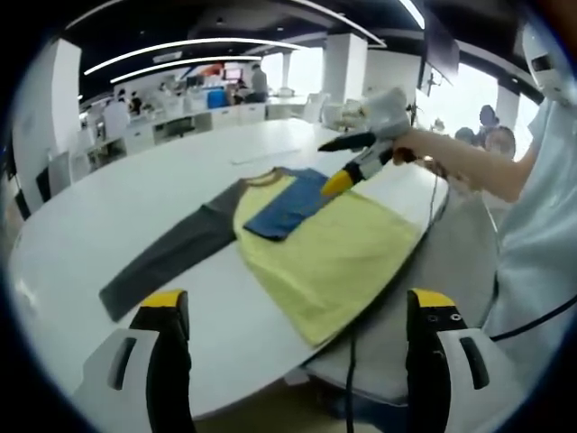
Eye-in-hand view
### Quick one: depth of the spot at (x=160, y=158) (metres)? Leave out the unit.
0.687

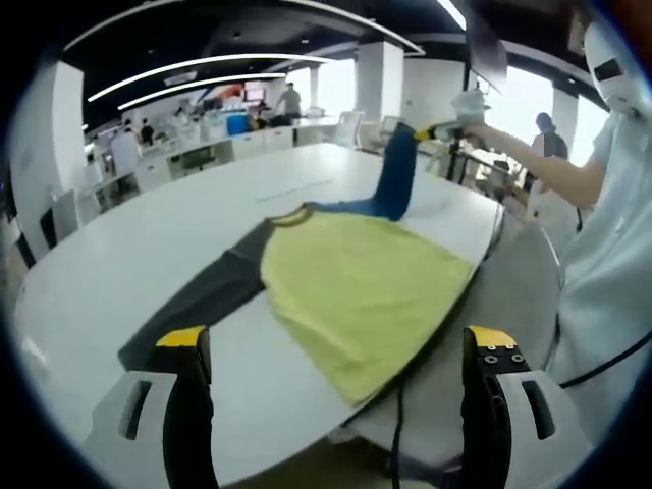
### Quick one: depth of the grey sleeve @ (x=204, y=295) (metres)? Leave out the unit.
0.323

